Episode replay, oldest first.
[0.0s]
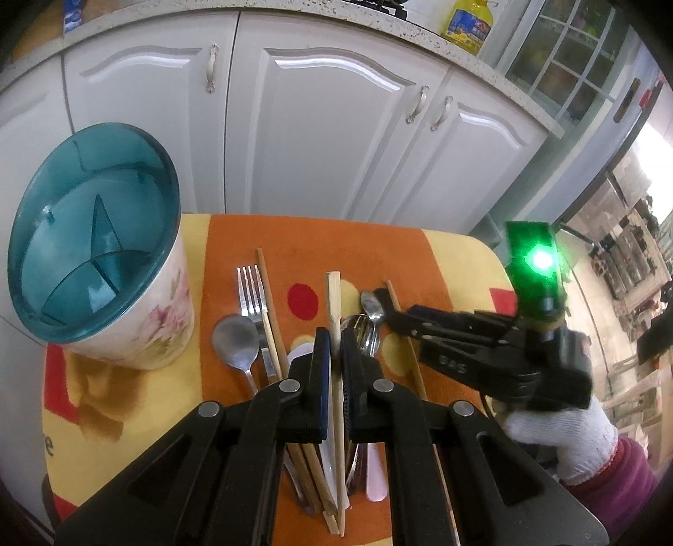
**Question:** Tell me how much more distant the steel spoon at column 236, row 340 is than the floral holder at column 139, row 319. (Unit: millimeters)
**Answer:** 98 mm

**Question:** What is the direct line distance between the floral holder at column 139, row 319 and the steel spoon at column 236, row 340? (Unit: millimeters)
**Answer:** 104 mm

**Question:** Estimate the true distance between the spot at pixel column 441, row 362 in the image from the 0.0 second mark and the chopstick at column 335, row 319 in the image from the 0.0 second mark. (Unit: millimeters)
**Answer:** 77 mm

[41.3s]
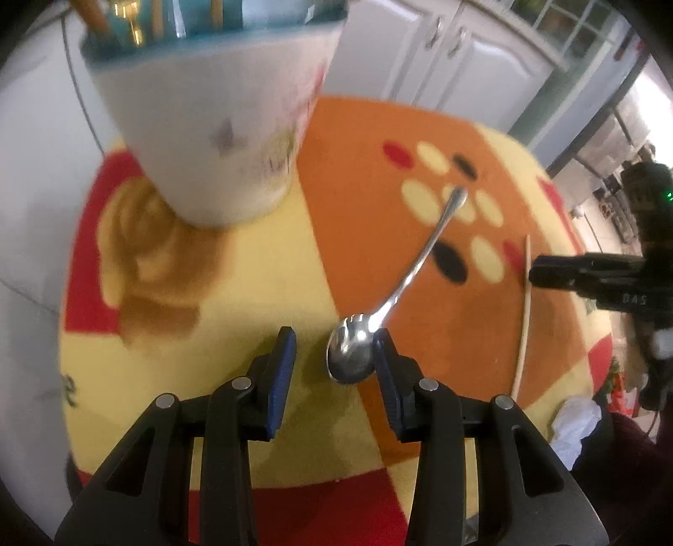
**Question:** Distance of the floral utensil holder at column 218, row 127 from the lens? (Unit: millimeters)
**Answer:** 73 mm

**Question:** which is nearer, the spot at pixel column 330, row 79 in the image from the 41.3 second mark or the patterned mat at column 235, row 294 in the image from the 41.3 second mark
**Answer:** the patterned mat at column 235, row 294 in the image from the 41.3 second mark

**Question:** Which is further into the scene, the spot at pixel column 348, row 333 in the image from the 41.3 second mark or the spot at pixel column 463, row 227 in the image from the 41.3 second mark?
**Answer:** the spot at pixel column 463, row 227 in the image from the 41.3 second mark

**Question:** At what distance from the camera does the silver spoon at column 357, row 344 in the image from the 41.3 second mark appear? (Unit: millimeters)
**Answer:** 120 mm

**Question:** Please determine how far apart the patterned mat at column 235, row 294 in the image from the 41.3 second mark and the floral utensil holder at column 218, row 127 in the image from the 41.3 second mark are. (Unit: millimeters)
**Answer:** 84 mm

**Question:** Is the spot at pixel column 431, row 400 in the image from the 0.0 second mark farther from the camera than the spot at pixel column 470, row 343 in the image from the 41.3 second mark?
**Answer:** yes

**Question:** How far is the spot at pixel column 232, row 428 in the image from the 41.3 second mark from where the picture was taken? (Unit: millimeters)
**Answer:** 58 mm

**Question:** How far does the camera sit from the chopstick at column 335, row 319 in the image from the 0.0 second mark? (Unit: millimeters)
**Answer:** 116 mm

